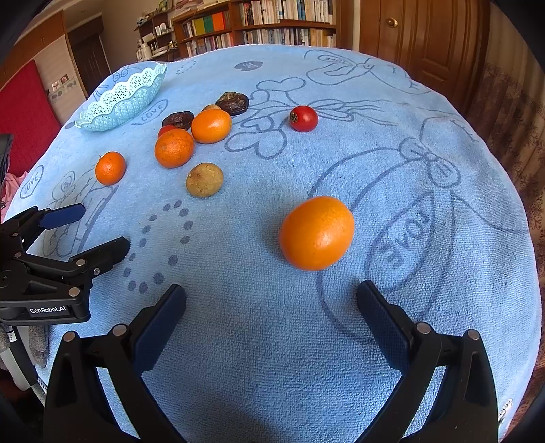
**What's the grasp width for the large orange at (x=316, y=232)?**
approx. 41 mm

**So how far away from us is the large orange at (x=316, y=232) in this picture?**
approx. 97 mm

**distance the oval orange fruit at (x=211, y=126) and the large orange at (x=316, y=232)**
approx. 150 mm

